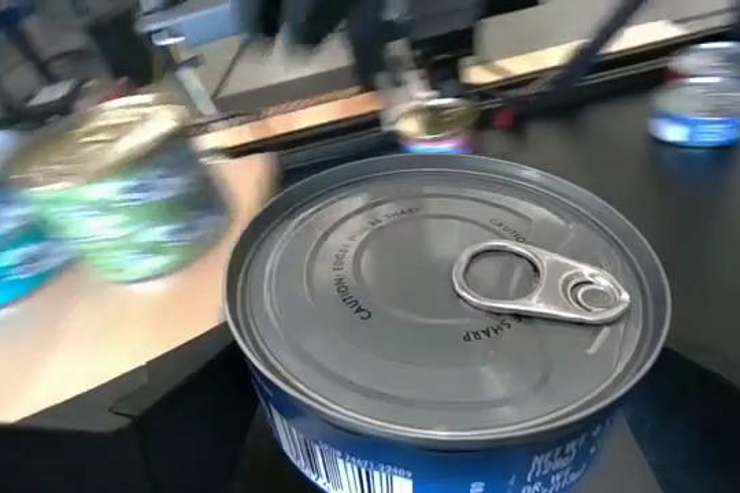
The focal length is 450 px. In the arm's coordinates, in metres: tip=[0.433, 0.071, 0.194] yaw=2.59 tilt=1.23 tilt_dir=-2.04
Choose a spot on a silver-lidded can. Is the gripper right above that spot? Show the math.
Silver-lidded can: at (448, 296)
Where the gripper would land: (438, 328)
Gap right in the picture: about 0.005 m
Gap up in the picture: about -0.012 m, after correcting for the viewing angle (in raw pixels, the point is above the landing spot)
Picture right, in the arm's axes = (cos(yaw), sin(yaw)) = (cos(2.59), sin(2.59)) = (-0.852, 0.524)
Picture up, in the arm's axes = (-sin(yaw), cos(yaw)) = (-0.524, -0.852)
Move = gap right * picture right + gap up * picture up = 0.005 * (-0.852, 0.524) + (-0.012) * (-0.524, -0.852) = (0.002, 0.013) m
Target = tip + move = (0.433, 0.071) + (0.002, 0.013) = (0.435, 0.084) m
Distance to move = sqrt(0.002^2 + 0.013^2) = 0.013 m
Lined up (within 0.02 m)? 0.013 < 0.02, so yes
